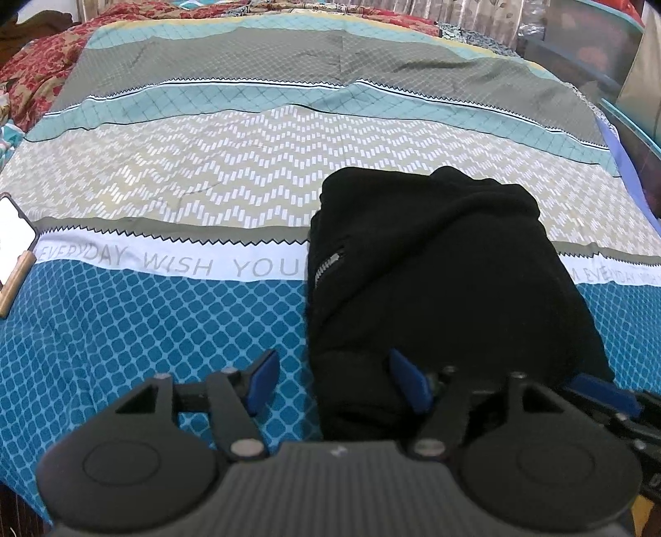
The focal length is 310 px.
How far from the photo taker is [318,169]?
0.327 m

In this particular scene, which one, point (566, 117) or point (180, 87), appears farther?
point (566, 117)

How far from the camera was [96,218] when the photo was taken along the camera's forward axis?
237 millimetres

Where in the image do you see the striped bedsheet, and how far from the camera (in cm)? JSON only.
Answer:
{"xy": [206, 186], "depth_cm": 28.9}

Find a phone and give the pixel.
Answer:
[13, 235]

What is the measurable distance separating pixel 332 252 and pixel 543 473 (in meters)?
0.148

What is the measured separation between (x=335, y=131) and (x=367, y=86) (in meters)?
0.154

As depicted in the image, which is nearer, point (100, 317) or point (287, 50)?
point (100, 317)

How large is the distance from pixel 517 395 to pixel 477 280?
0.115 m

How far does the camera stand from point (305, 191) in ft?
0.987

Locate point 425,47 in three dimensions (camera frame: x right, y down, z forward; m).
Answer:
(0.189, -0.525, 0.512)

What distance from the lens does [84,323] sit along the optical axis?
0.179 meters

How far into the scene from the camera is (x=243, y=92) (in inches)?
16.91

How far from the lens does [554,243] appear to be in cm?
28.8

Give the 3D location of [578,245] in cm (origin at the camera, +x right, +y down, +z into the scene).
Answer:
(29.5, -4.8, 29.4)

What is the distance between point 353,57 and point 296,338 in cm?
55.2

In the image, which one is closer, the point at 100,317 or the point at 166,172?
the point at 100,317

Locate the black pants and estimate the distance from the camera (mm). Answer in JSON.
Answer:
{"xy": [437, 281], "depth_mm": 171}

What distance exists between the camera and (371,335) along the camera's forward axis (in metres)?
0.152

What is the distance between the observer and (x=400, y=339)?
5.95 inches
